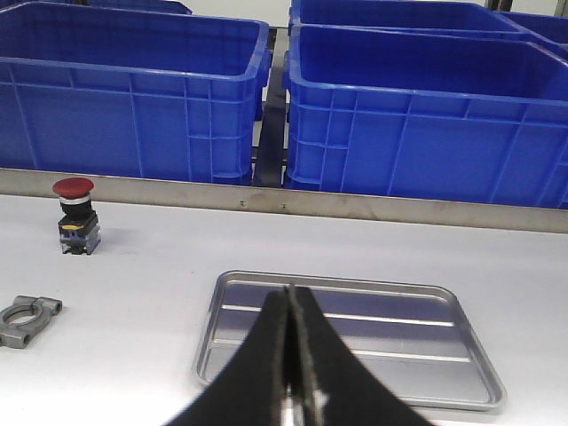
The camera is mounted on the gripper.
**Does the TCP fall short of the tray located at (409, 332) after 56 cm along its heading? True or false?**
False.

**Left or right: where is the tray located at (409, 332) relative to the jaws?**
Right.

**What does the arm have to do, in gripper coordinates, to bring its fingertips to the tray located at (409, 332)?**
Right 11.0 cm, then down 17.5 cm, then forward 23.0 cm.

